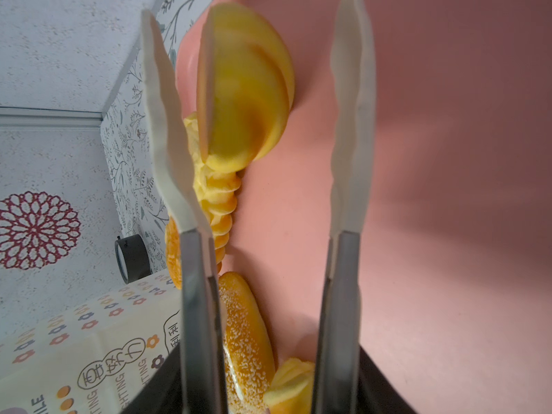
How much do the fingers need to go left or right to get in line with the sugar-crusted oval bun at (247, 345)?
0.015m to the left.

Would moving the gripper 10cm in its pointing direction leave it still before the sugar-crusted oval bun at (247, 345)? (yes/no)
No.

